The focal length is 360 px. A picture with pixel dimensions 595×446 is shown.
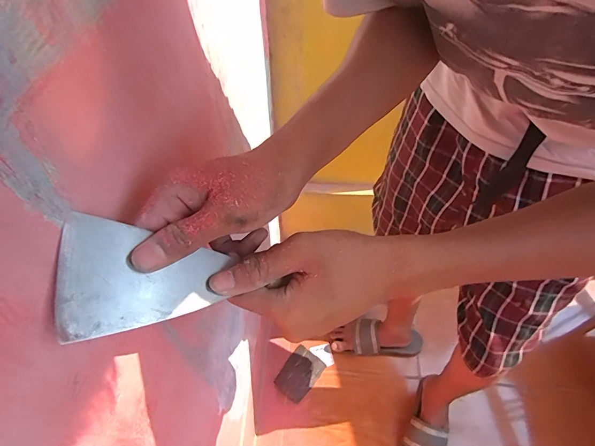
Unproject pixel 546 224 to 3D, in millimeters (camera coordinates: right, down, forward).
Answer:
(180, 1, 263)

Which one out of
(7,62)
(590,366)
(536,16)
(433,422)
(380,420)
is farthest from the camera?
(590,366)

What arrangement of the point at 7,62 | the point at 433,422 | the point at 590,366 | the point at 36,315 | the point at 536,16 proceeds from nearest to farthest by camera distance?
the point at 7,62 → the point at 36,315 → the point at 536,16 → the point at 433,422 → the point at 590,366

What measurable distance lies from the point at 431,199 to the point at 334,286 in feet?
1.421

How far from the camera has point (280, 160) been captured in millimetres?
247

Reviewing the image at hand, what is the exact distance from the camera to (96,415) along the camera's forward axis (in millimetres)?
241

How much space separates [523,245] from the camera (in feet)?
0.847

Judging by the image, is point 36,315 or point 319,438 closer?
point 36,315

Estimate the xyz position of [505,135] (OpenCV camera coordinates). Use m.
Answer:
(0.259, -0.109, 0.453)

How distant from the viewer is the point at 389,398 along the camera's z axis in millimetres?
1116

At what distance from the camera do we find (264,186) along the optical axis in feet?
0.770

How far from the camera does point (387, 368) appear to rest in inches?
45.94

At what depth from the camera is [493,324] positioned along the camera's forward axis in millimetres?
593

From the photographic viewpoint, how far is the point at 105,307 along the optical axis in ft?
0.651

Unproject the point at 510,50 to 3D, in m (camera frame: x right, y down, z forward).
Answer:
(0.154, -0.125, 0.263)

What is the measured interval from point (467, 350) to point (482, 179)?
324 millimetres

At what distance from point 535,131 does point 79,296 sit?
1.530 ft

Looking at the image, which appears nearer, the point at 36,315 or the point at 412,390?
the point at 36,315

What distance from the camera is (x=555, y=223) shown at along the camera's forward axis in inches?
10.25

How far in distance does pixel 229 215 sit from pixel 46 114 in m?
0.106

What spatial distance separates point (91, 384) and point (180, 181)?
0.143m

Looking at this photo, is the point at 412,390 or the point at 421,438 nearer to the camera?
the point at 421,438

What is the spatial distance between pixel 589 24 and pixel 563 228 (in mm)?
130
